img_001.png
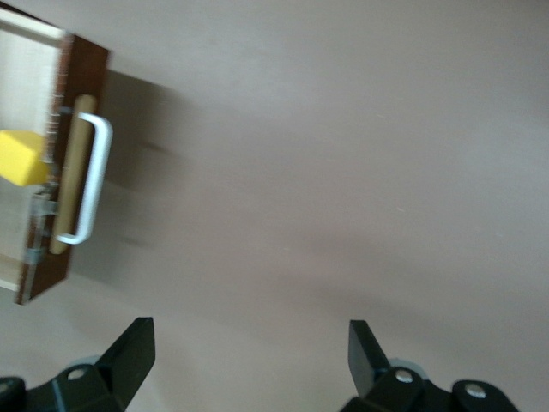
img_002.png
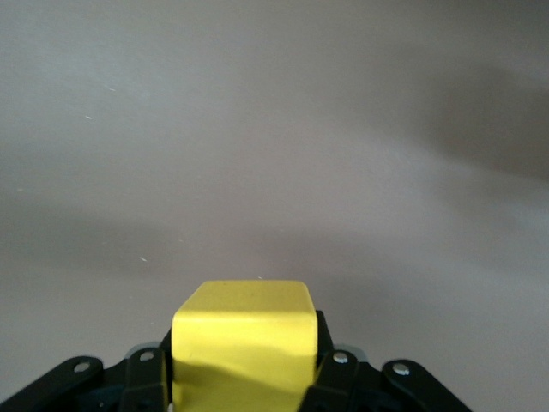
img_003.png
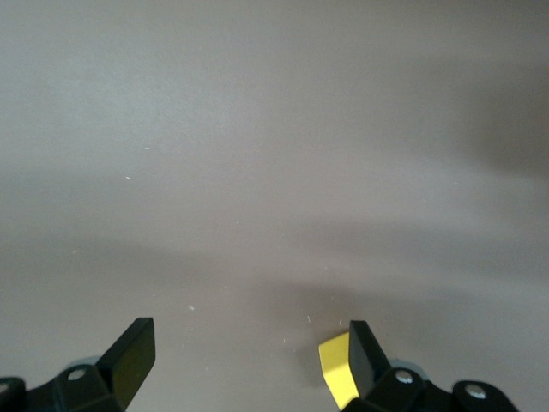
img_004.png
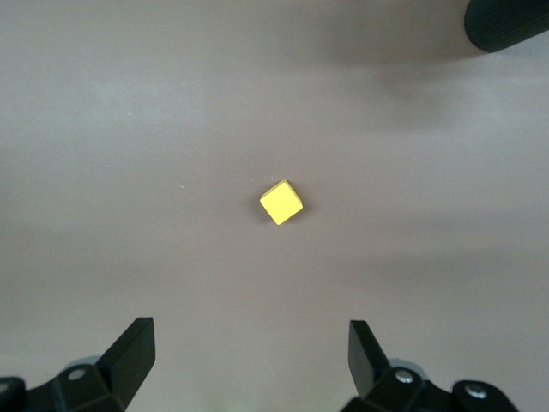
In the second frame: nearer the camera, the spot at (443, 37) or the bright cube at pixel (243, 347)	bright cube at pixel (243, 347)
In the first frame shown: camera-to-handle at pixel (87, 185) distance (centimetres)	40.1
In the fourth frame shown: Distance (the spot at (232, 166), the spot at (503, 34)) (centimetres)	42.5
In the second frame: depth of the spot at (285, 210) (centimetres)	33.8
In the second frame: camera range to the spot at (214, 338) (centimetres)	11.0
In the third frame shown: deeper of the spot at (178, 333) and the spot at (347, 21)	spot at (178, 333)
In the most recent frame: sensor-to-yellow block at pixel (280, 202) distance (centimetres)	52.4
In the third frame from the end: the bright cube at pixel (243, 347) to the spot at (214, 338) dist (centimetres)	1.0
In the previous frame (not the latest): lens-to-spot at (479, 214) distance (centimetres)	31.6
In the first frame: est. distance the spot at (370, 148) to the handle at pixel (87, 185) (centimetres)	38.8
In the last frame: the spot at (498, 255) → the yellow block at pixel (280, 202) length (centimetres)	39.1
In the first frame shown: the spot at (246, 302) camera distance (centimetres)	57.2
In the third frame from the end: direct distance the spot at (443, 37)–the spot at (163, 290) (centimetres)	38.0
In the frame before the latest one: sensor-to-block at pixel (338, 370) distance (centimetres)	29.3
